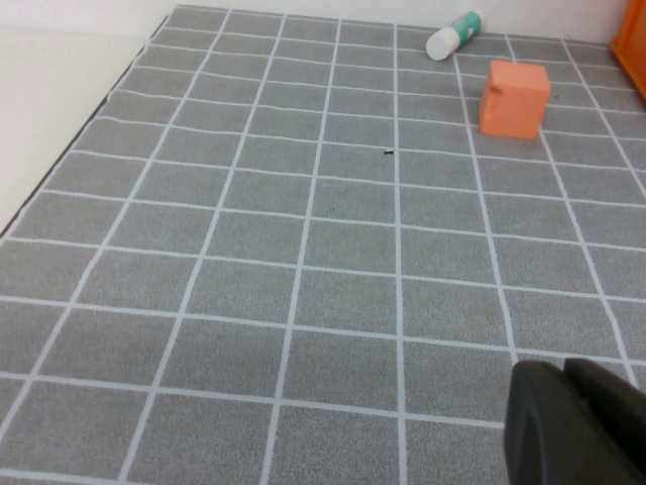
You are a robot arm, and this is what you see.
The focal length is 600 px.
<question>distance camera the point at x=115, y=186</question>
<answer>about 35.3 cm</answer>
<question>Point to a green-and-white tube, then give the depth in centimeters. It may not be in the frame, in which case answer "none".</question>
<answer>x=453, y=34, 50.2 cm</answer>
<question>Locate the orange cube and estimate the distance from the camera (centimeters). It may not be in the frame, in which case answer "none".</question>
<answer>x=515, y=98, 39.8 cm</answer>
